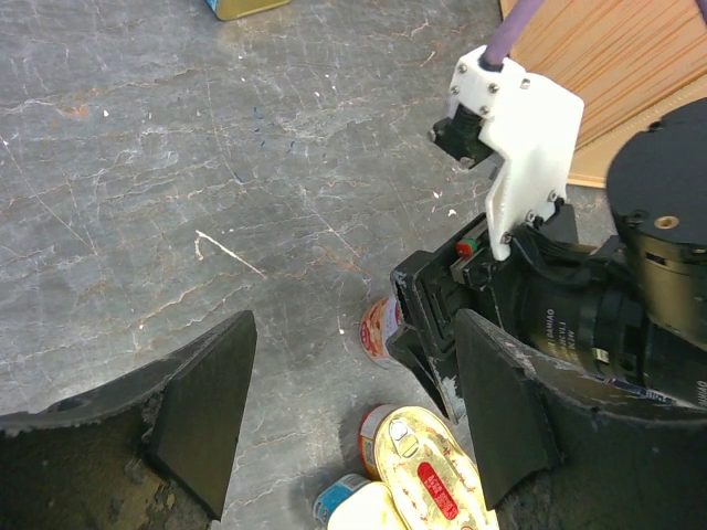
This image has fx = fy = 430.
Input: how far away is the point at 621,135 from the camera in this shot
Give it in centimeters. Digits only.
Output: 40.9
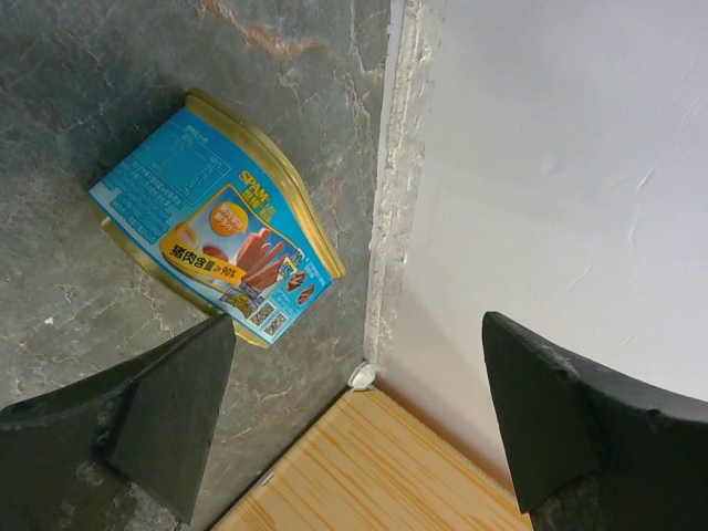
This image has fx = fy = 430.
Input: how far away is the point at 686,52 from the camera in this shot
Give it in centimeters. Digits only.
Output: 15.6
